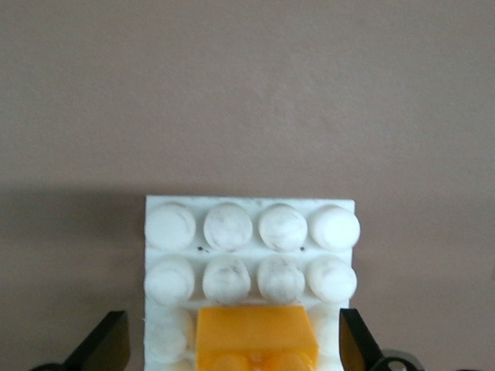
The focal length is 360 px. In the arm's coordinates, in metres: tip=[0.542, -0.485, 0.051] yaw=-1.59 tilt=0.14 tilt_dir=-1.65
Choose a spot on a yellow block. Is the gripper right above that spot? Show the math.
Yellow block: at (258, 354)
Spot straight below the gripper: (230, 285)
Error right in the image: about 0.011 m
Error up in the image: about -0.023 m
Image right, in the arm's axes = (cos(yaw), sin(yaw)) = (cos(-1.59), sin(-1.59)) = (-0.019, -1.000)
Image up, in the arm's axes = (-sin(yaw), cos(yaw)) = (1.000, -0.019)
Move = error right * image right + error up * image up = 0.011 * (-0.019, -1.000) + (-0.023) * (1.000, -0.019) = (-0.023, -0.011) m
Goal = tip + move = (0.542, -0.485) + (-0.023, -0.011) = (0.519, -0.496) m
Distance to move = sqrt((-0.023)^2 + (-0.011)^2) = 0.025 m
Lined up (within 0.02 m)? 0.025 >= 0.02, so no
